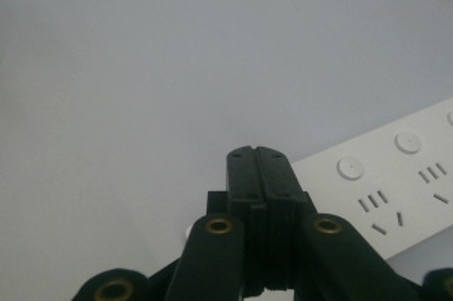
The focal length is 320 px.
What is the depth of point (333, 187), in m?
0.178
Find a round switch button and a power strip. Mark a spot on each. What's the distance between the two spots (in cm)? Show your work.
Round switch button: at (406, 140), depth: about 19.2 cm
Power strip: at (406, 178), depth: about 18.1 cm
Offset across the image: about 2.3 cm
Depth offset = 19.2 - 18.1 = 1.1 cm
Distance = sqrt(offset across the image^2 + depth offset^2) = sqrt(2.3^2 + 1.1^2) = 2.5 cm
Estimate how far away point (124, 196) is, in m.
0.209
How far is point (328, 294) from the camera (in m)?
0.058
